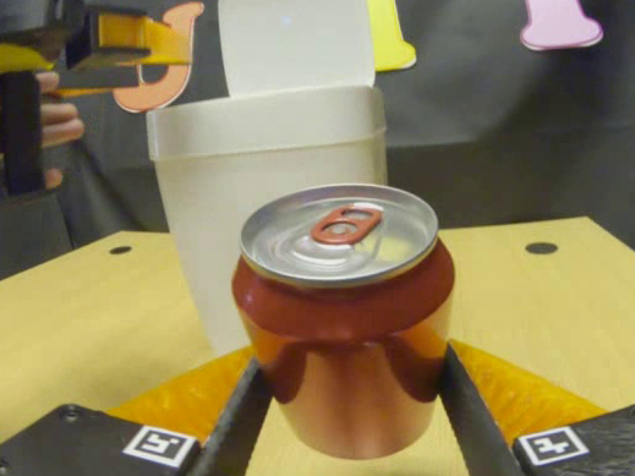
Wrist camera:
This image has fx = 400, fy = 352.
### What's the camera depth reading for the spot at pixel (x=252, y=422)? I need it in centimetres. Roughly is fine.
12

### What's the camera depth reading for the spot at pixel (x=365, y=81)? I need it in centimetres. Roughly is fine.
41

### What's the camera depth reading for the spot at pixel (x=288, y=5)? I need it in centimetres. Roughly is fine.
38

